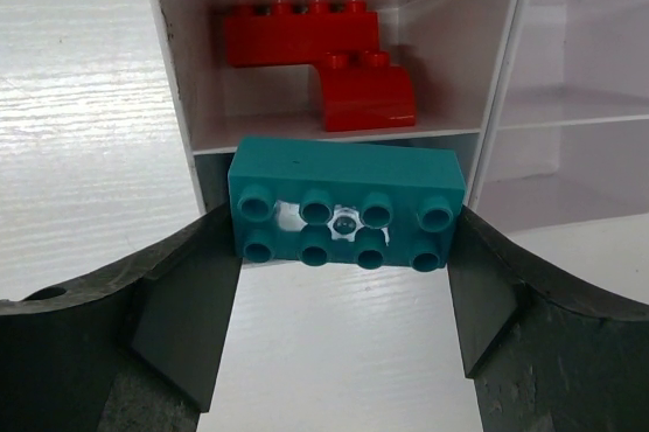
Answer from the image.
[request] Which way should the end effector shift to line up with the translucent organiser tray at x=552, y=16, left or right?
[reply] right
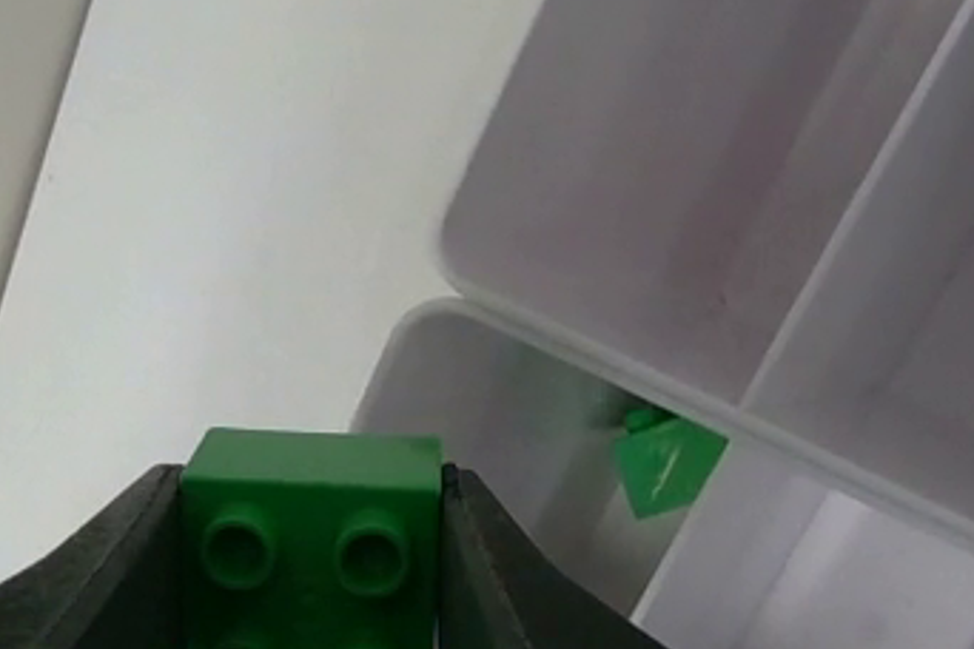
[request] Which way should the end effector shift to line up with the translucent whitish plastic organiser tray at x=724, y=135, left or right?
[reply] right
